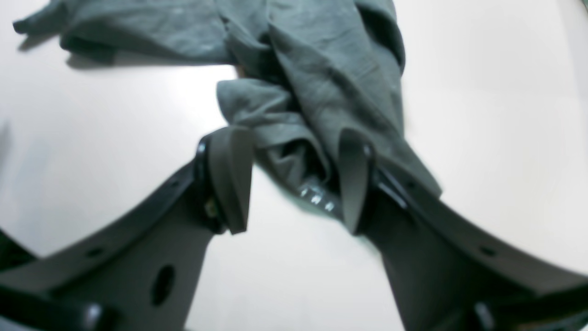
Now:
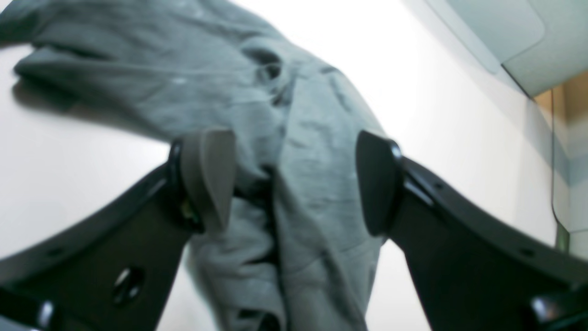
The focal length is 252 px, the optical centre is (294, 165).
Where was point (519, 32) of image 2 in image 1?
out of view
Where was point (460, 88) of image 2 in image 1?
out of view
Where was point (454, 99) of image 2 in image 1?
out of view
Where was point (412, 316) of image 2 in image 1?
[469, 163]
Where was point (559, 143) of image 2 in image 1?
out of view
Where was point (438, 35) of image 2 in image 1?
out of view
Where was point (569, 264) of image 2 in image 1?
on the gripper
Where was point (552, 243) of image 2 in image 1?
out of view
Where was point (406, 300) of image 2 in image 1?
[457, 150]
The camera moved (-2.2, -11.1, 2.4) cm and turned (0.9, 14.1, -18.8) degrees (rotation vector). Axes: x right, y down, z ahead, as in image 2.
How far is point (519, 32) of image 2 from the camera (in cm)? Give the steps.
In image 1: out of view, so can't triangulate
Depth by eye ≈ 47.5 cm
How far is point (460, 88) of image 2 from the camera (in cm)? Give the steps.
In image 1: out of view, so can't triangulate
Depth by eye ≈ 43.8 cm
